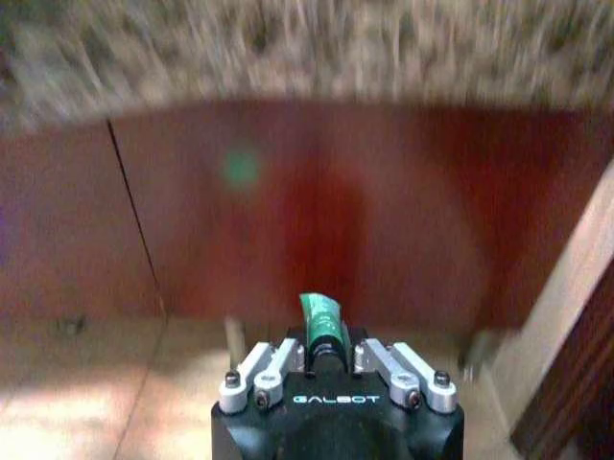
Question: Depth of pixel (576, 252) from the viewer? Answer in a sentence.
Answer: From the lens, pixel (576, 252) is about 52 centimetres away.

